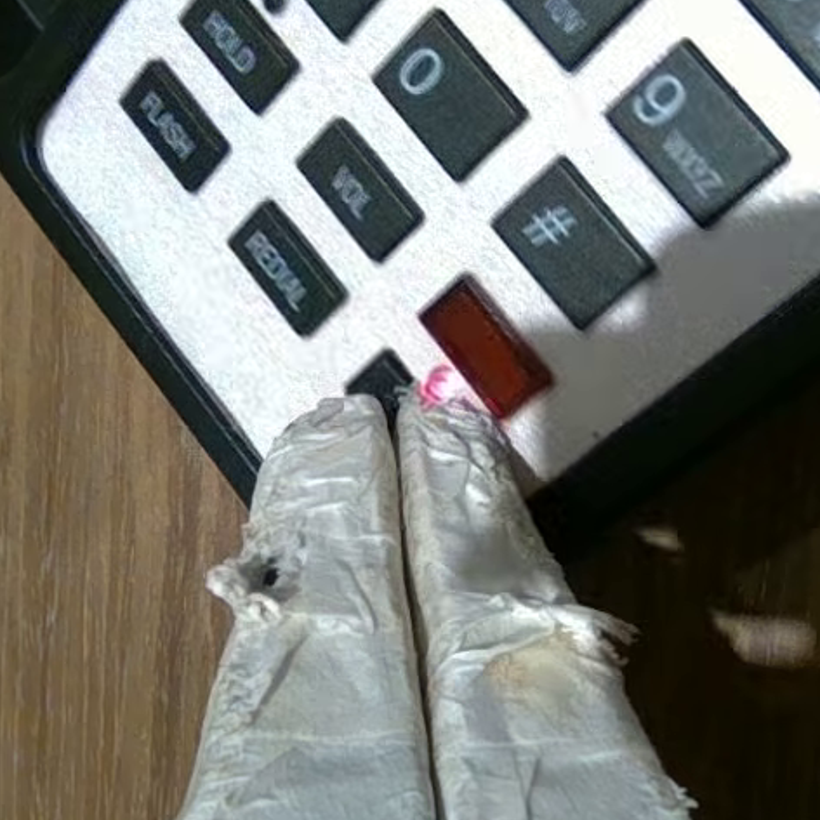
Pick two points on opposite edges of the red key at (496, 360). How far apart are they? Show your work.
Real size: about 1.5 cm
Opposite edges: (443, 294), (528, 401)
Apparent size = sqrt((528 - 443)^2 + (401 - 294)^2) = 137 px
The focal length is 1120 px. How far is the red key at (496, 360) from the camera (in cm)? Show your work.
Distance from the camera = focal length * real size / apparent size = 1120 * 1.5 / 137 = 12.3 cm
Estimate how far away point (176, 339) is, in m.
0.141
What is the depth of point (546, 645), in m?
0.088
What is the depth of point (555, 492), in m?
0.121
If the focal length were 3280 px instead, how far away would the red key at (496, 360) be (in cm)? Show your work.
Distance from the camera = focal length * real size / apparent size = 3280 * 1.5 / 137 = 35.9 cm
